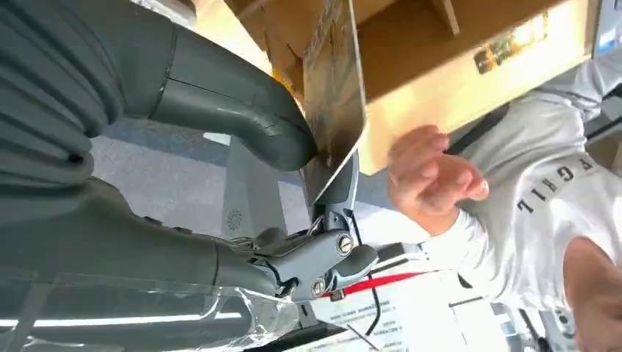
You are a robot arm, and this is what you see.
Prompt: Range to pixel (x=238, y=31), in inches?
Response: 11.5 inches from the camera.

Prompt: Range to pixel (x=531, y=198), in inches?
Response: 27.7 inches from the camera.

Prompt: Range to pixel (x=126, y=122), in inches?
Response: 54.9 inches from the camera.

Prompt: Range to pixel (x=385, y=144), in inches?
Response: 22.6 inches from the camera.

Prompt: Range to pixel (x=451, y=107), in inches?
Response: 20.7 inches from the camera.

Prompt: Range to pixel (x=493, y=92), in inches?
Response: 20.2 inches from the camera.

